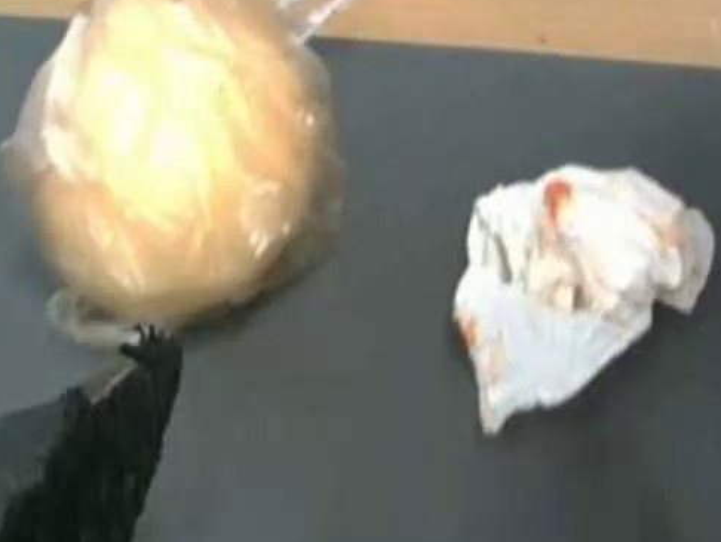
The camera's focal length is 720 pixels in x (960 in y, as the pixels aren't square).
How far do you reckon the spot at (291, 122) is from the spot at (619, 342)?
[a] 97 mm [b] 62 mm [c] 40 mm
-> a
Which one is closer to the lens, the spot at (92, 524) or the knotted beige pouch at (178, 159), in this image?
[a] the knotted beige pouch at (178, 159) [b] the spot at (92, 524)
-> b
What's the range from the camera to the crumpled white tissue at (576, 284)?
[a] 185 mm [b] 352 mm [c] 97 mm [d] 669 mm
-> a
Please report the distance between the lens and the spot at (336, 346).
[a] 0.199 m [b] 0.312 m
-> a
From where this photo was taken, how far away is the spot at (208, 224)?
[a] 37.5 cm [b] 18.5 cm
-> b
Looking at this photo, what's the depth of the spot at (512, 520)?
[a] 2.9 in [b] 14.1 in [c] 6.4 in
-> c
